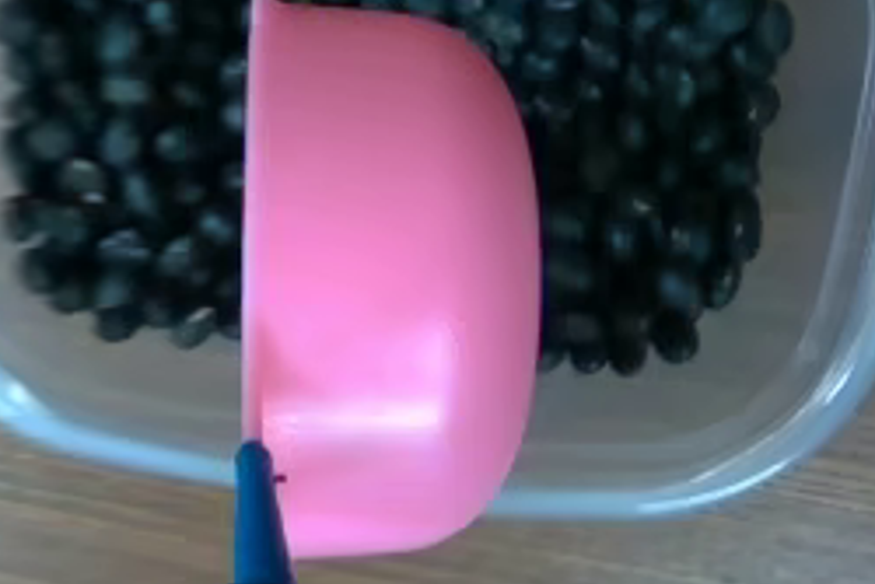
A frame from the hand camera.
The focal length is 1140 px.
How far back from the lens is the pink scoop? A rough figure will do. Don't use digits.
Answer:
Five inches.
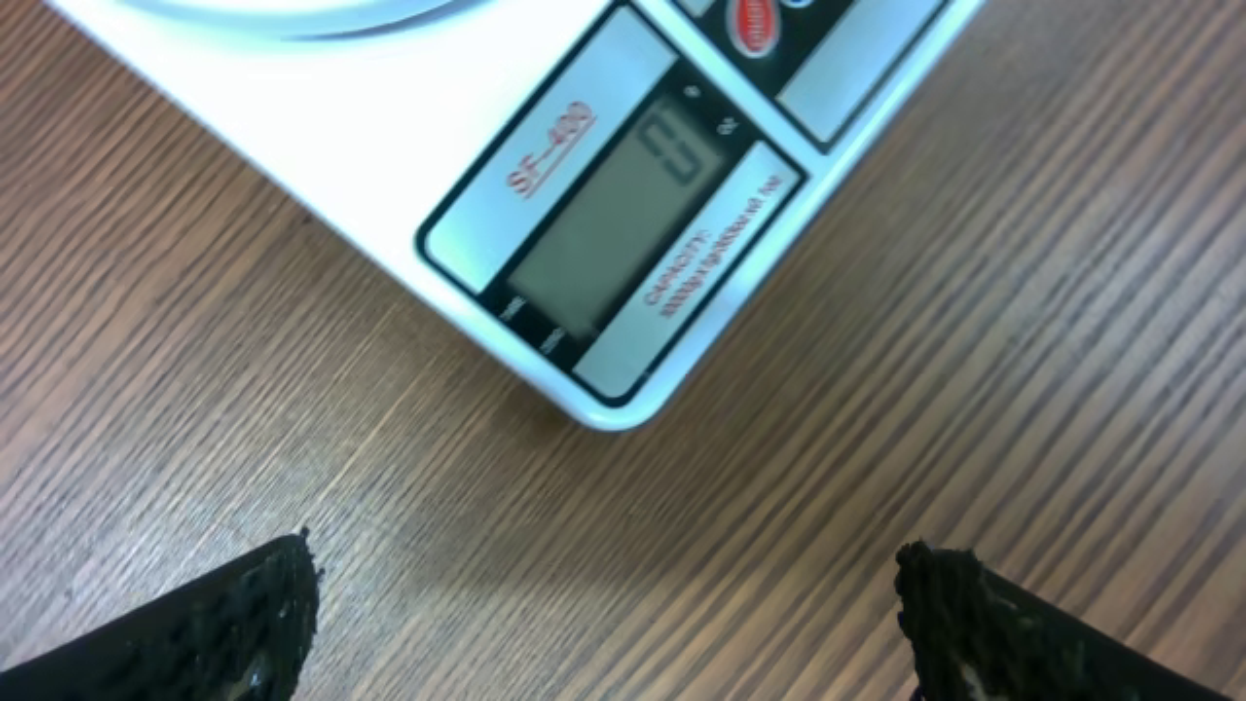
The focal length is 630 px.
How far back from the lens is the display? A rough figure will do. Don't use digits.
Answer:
Five inches.
